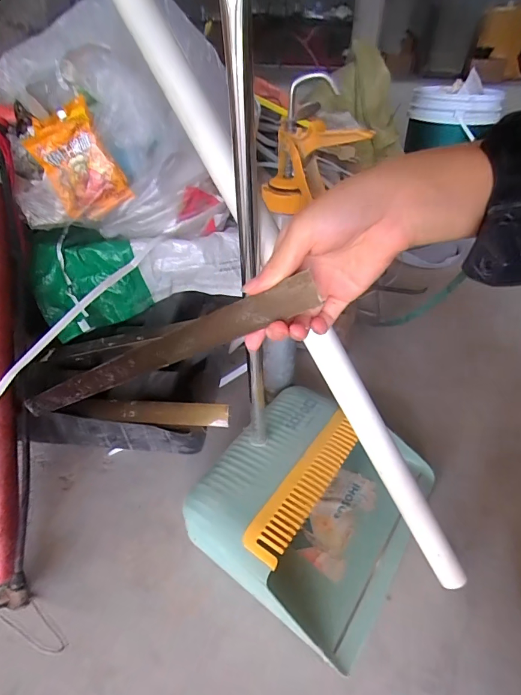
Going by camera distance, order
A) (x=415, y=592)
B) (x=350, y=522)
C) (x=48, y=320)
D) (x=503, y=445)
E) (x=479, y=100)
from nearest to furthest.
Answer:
(x=415, y=592) < (x=350, y=522) < (x=48, y=320) < (x=503, y=445) < (x=479, y=100)

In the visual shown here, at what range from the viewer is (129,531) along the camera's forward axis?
1.734 feet

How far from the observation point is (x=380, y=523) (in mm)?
535

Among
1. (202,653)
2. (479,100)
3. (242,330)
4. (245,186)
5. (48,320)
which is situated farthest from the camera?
(479,100)

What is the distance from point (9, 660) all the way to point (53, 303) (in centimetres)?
43.0

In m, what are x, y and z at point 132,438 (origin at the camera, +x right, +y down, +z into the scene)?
(-0.166, 0.118, 0.517)

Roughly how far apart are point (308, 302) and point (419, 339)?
0.63 m

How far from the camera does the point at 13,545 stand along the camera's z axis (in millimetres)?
449

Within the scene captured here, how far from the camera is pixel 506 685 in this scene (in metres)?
0.41

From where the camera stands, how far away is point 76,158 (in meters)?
0.52

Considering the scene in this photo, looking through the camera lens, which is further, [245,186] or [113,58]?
[113,58]

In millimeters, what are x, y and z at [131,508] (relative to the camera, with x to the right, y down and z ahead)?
(-181, 225, 556)

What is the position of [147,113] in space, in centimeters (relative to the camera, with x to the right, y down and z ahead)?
(-15.1, -31.2, 53.0)

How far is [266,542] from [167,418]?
176 millimetres

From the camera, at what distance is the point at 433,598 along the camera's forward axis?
464 millimetres

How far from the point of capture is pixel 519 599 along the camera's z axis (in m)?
0.46

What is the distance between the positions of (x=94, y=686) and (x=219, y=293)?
0.52 meters

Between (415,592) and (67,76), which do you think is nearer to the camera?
(415,592)

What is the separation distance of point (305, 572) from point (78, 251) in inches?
21.07

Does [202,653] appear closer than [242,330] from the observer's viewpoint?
No

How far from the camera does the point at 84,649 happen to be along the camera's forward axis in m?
0.43

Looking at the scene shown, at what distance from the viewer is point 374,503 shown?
0.55m

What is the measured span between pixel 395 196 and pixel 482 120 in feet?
4.78
